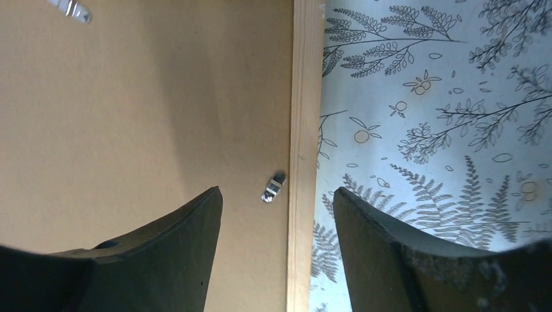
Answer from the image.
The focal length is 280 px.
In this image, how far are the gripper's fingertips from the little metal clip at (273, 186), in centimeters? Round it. 3 centimeters.
